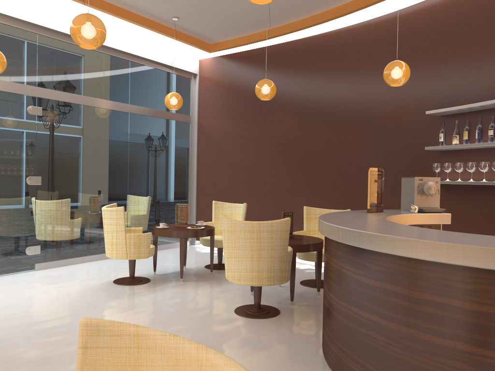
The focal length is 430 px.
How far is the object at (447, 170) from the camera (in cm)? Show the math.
Edges: (449, 162), (447, 181)
Real size: about 22.7 cm
Size in pixels = sqrt((449 - 447)^2 + (181 - 162)^2) = 19 px
Depth = focal length * real size / size in pixels = 430 * 22.7 / 19 = 513.7 cm
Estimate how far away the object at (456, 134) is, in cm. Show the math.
Edges: (456, 120), (456, 144)
Real size: about 29.1 cm
Size in pixels = 144 - 120 = 24 px
Depth = focal length * real size / size in pixels = 430 * 29.1 / 24 = 521.4 cm
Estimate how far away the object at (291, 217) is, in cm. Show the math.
Edges: (290, 212), (290, 234)
Real size: about 27.6 cm
Size in pixels = 234 - 212 = 22 px
Depth = focal length * real size / size in pixels = 430 * 27.6 / 22 = 539.5 cm
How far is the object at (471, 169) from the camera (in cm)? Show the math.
Edges: (471, 161), (471, 181)
Real size: about 22.8 cm
Size in pixels = 181 - 161 = 20 px
Depth = focal length * real size / size in pixels = 430 * 22.8 / 20 = 490.2 cm
